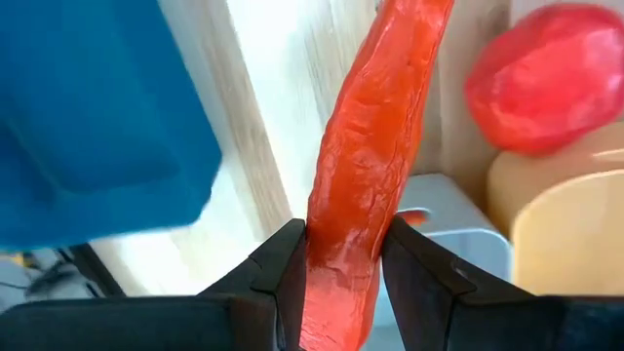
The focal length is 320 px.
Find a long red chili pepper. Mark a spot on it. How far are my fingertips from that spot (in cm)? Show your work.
Where the fingertips would meet: at (344, 234), depth ≈ 11.0 cm
Long red chili pepper: at (371, 137), depth ≈ 8.9 cm
Forward = object depth − fingertip depth = 8.9 − 11.0 = -2.1 cm
Right of the fingertips ≈ 0.6 cm
Down from the fingertips ≈ -3.1 cm
Distance = √(forward² + right² + down²) = √((-2.1)² + 0.6² + (-3.1)²) = 3.8 cm
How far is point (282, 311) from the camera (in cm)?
6.2
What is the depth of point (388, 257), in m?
0.094
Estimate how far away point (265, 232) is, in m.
0.302
